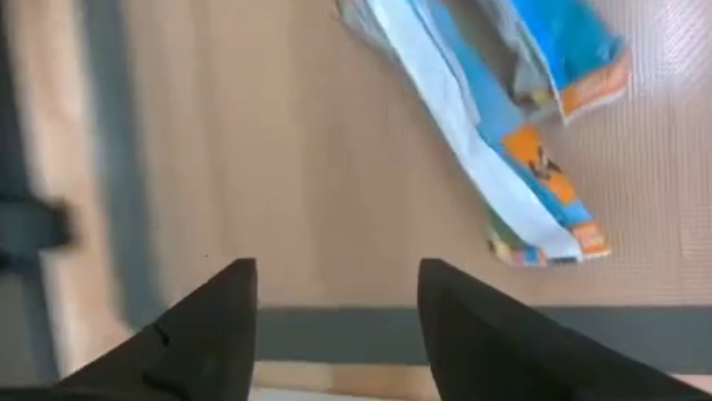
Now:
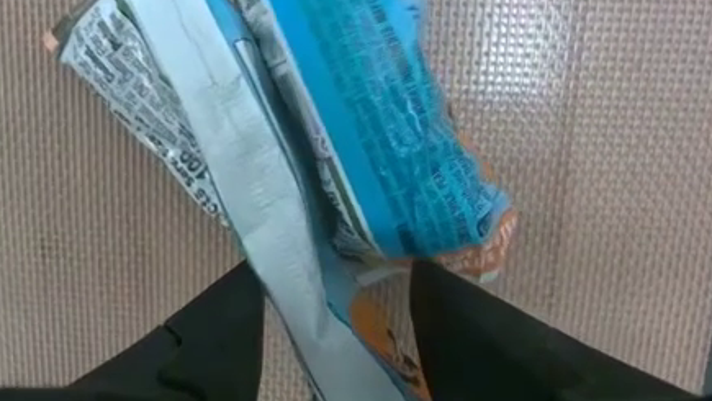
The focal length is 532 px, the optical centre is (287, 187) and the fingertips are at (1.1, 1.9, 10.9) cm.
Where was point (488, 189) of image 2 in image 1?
[613, 32]
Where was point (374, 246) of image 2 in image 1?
[549, 77]
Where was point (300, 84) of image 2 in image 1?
out of view
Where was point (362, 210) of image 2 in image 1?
[542, 50]
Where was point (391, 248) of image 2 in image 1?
[559, 77]
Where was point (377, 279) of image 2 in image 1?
[544, 114]
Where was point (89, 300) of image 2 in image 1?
[359, 157]
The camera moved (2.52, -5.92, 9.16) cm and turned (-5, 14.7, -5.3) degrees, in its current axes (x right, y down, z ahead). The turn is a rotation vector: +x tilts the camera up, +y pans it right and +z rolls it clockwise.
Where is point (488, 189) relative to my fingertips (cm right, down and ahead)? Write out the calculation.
Match in image 1: (613, 32)
Lens distortion: small
Corrected for the turn = (613, 32) rotated by (5, -14.7, 5.3) degrees = (466, 24)
Shift in y = 24 − 189 = -165 px
Pixels from centre = 24 − 187 = -163 px
Depth = (focal length × move down − pixels from centre × move ahead) ÷ shift = (532 × (-5.92) − (-163) × 9.16) ÷ (-165) = (-3149.44 − (-1493.08)) ÷ (-165) = -1656.36 ÷ (-165) = 10.0 cm
Right of the camera = (x − centre x) × depth ÷ focal length = (488 − 287) × 10.0 ÷ 532 = 3.8 cm
Down from the camera = (y − centre y) × depth ÷ focal length = (189 − 187) × 10.0 ÷ 532 = 0.0 cm
From the fingertips = (right, down, depth) − fingertips = (3.8, 0.0, 10.0) − (1.1, 1.9, 10.9) = (2.7, -1.9, -0.9) cm
Between the fingers? no
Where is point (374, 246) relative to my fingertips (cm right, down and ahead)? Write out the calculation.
Match in image 1: (549, 77)
Lens distortion: small
Corrected for the turn = (549, 77) rotated by (5, -14.7, 5.3) degrees = (409, 57)
Shift in y = 57 − 246 = -189 px
Pixels from centre = 57 − 187 = -130 px
Depth = (focal length × move down − pixels from centre × move ahead) ÷ shift = (532 × (-5.92) − (-130) × 9.16) ÷ (-189) = (-3149.44 − (-1190.8)) ÷ (-189) = -1958.64 ÷ (-189) = 10.4 cm
Right of the camera = (x − centre x) × depth ÷ focal length = (374 − 287) × 10.4 ÷ 532 = 1.7 cm
Down from the camera = (y − centre y) × depth ÷ focal length = (246 − 187) × 10.4 ÷ 532 = 1.2 cm
From the fingertips = (right, down, depth) − fingertips = (1.7, 1.2, 10.4) − (1.1, 1.9, 10.9) = (0.6, -0.7, -0.5) cm
Between the fingers? yes
